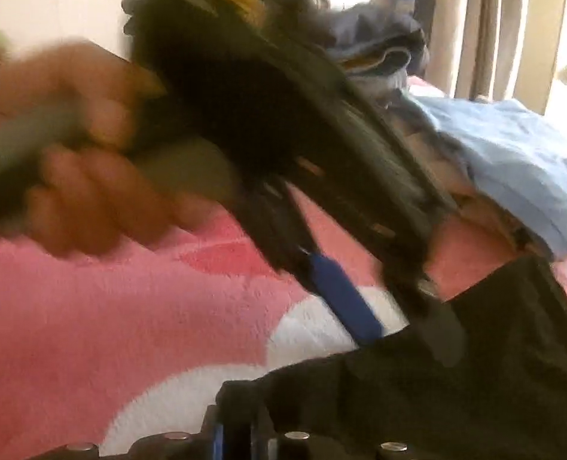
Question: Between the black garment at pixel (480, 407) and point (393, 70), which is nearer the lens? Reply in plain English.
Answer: The black garment at pixel (480, 407) is nearer.

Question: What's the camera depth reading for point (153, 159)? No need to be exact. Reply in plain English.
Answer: About 15 centimeters.

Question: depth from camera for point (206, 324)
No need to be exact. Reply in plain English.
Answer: Looks like 23 centimeters.

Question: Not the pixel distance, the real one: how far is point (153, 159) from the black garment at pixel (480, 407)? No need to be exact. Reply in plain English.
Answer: Somewhere around 18 centimeters.

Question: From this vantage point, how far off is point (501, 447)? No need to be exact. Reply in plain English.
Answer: The depth is 17 centimeters.

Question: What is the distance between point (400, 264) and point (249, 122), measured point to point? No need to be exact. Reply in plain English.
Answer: Best guess: 7 centimeters.

